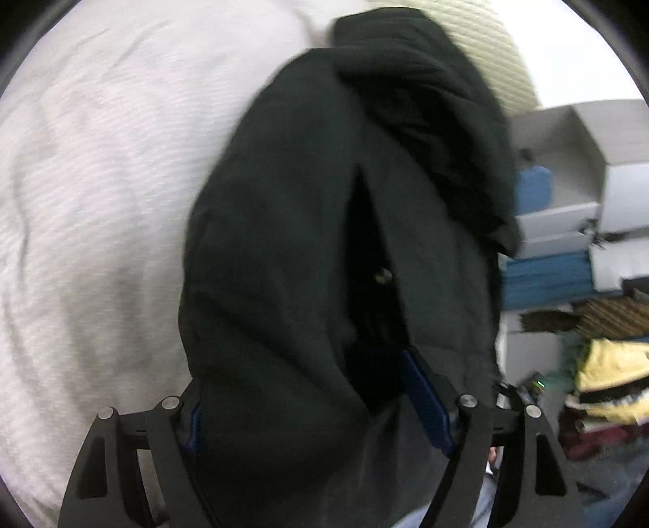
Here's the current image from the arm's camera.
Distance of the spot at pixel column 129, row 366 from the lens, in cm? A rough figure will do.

Around 9 cm.

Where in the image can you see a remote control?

The camera can't see the remote control from here.

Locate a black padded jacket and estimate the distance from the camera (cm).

column 292, row 227, 10 cm

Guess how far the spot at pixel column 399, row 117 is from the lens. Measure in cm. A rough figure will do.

Around 18 cm.

